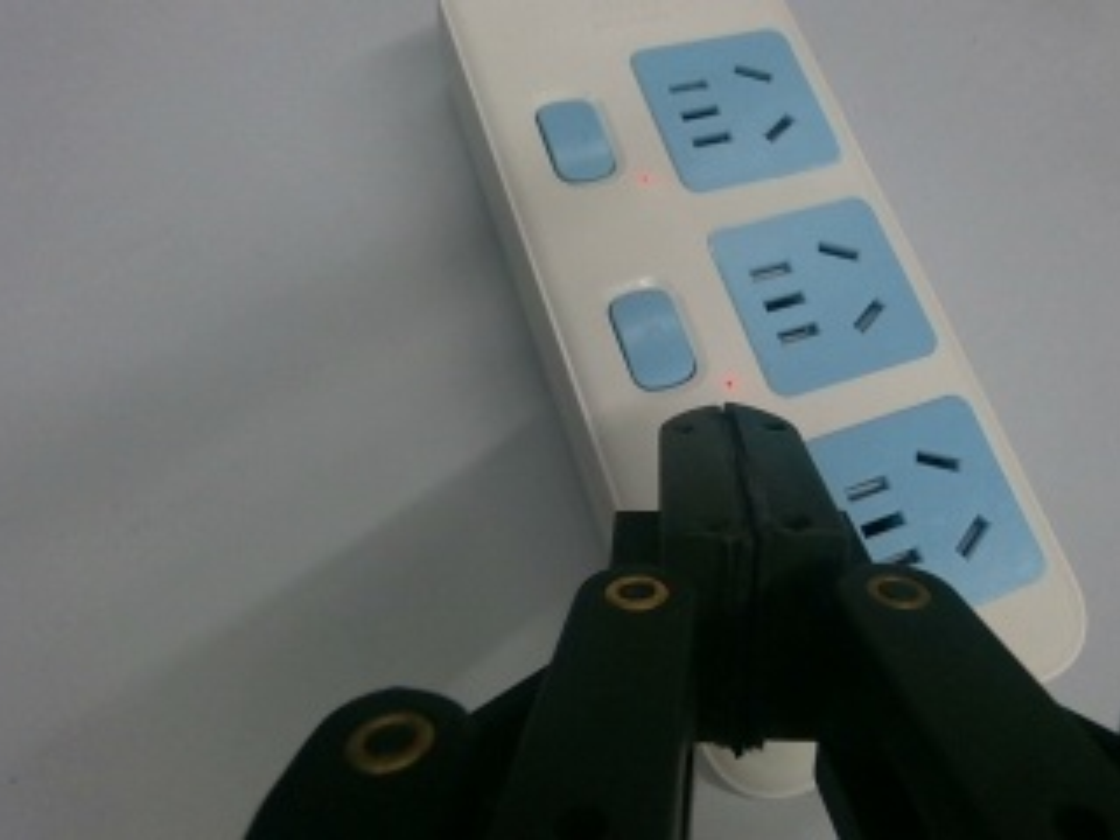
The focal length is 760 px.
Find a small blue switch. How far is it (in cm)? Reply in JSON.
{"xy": [642, 309], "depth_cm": 13.1}
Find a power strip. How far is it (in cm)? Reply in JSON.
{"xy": [726, 285], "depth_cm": 13.4}
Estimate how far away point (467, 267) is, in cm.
16.1
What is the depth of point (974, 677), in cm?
6.0
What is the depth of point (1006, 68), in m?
0.204
